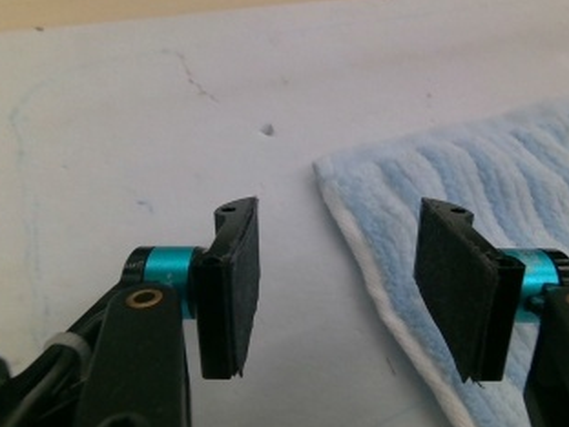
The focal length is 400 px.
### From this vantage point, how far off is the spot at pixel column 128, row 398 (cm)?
4.8 centimetres.

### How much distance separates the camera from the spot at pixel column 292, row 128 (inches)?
6.8 inches.

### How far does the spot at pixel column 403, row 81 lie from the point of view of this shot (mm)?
199 millimetres.

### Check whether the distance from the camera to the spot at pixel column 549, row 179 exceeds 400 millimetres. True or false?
False.

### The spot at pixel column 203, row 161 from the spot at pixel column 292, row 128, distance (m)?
0.042 metres.

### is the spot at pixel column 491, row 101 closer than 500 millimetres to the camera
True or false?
True.

